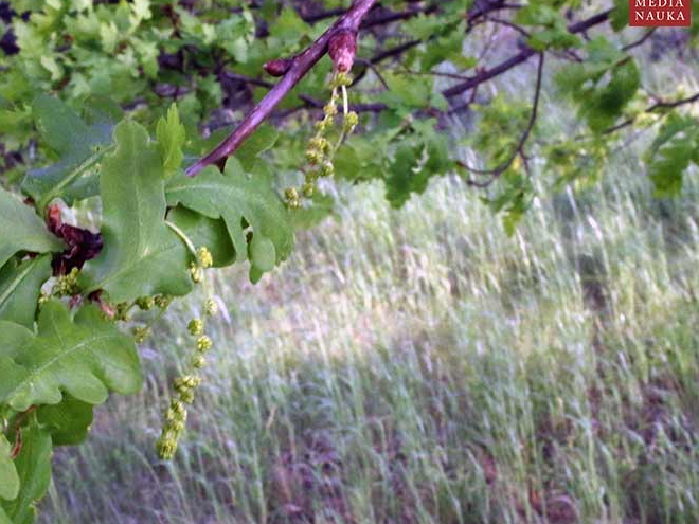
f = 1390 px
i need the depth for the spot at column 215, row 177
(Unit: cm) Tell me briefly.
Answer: 39 cm from the camera.
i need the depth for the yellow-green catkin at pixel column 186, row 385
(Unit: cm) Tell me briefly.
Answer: 38 cm from the camera.
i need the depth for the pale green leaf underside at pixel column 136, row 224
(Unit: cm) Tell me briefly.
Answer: 37 cm from the camera.
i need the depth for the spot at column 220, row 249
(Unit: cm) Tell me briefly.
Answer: 39 cm from the camera.
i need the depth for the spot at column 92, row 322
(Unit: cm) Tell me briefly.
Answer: 37 cm from the camera.
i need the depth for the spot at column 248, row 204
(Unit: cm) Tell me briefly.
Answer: 39 cm from the camera.
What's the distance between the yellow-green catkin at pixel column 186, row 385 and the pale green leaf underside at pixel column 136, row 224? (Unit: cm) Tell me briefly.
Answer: That's roughly 5 cm.
